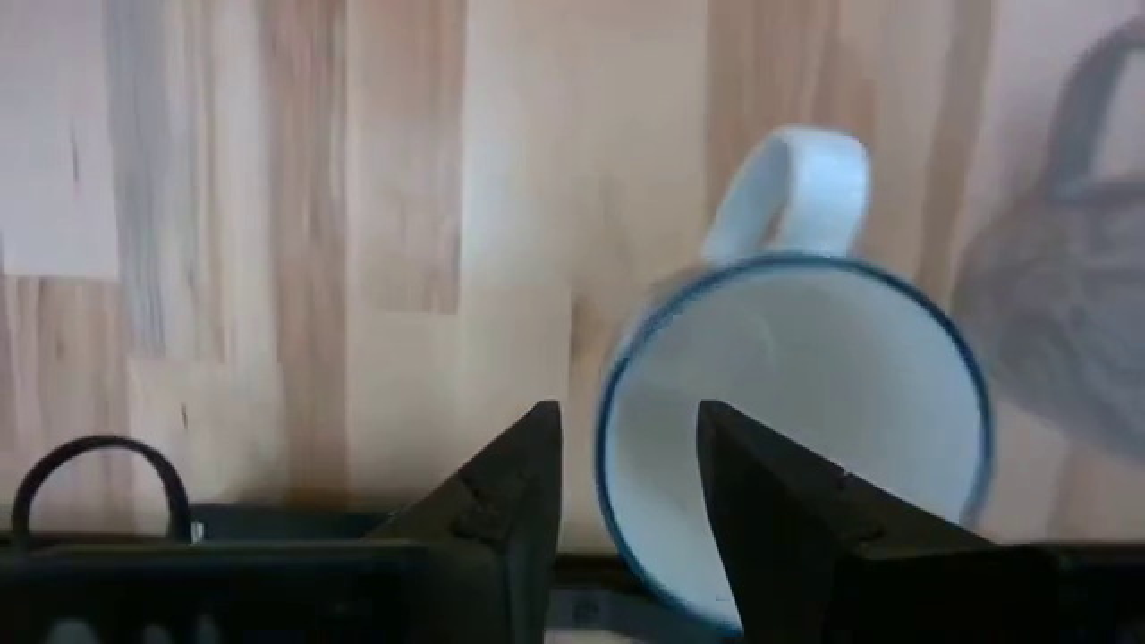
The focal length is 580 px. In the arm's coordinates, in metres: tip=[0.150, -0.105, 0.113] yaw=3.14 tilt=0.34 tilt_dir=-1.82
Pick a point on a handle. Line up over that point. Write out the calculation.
Handle: pixel (1092, 88)
Going straight down, the gripper lands at: (580, 369)
Error right in the image ≈ 0.193 m
Error up in the image ≈ 0.104 m
Image right, in the arm's axes = (cos(yaw), sin(yaw)) = (cos(3.14), sin(3.14)) = (-1.000, 0.002)
Image up, in the arm's axes = (-sin(yaw), cos(yaw)) = (-0.002, -1.000)
Move = error right × image right + error up × image up = 0.193 × (-1.000, 0.002) + 0.104 × (-0.002, -1.000) = (-0.193, -0.104) m
Target = tip + move = (0.150, -0.105) + (-0.193, -0.104) = (-0.043, -0.209) m
Length of the move = √((-0.193)² + (-0.104)²) = 0.219 m
Lined up to begin with (within 0.02 m)? 0.219 ≥ 0.02, so no
